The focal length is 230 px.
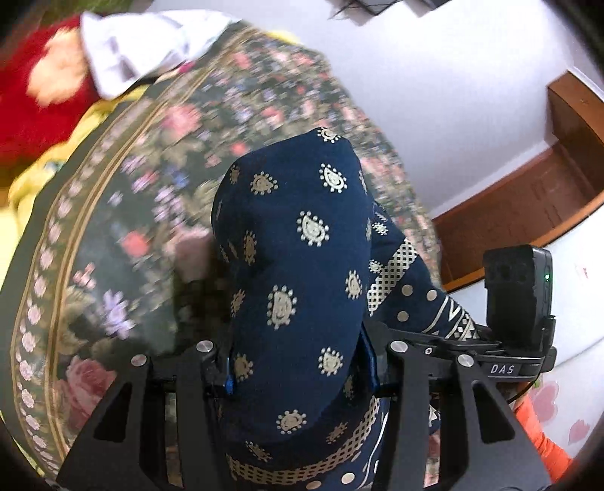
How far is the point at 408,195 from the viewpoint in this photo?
59.3 centimetres

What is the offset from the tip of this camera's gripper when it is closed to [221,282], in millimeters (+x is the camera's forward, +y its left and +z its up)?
(68, 73, 0)

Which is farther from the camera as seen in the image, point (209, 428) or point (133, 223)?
point (133, 223)

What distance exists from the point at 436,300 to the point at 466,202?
2.459 m

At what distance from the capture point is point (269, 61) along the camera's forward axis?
40.4cm

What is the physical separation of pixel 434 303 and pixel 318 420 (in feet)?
0.465

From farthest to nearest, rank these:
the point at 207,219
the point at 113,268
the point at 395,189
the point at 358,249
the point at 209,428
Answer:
the point at 395,189, the point at 207,219, the point at 113,268, the point at 358,249, the point at 209,428

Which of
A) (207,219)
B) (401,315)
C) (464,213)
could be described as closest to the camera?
(401,315)

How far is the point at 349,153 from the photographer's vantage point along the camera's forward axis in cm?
9.2

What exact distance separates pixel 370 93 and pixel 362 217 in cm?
154.9

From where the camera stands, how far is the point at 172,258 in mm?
162

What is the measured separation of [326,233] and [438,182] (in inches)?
91.53

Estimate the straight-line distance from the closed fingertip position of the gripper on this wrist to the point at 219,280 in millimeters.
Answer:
100

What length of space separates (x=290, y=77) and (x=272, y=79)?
2.77 inches

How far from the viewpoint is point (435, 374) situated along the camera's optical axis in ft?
0.197

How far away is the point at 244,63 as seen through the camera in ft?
1.139

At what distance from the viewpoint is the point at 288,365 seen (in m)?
0.067

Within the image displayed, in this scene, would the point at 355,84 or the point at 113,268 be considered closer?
the point at 113,268

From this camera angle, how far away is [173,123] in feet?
0.684

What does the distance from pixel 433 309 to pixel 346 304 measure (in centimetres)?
12.8

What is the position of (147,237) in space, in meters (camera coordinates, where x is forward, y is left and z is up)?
(0.146, 0.116, 0.005)

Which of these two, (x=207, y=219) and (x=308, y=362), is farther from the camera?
(x=207, y=219)

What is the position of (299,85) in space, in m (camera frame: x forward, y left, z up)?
(0.443, 0.007, 0.362)

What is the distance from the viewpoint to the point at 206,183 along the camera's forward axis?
0.733ft

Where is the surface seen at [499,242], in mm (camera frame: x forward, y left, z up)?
(1546, -1802, 7)

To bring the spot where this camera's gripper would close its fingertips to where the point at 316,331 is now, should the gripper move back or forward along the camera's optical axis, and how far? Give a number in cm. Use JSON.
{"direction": "back", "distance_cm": 5.9}

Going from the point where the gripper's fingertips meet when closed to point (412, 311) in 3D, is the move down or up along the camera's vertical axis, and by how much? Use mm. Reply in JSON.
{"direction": "down", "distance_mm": 22}
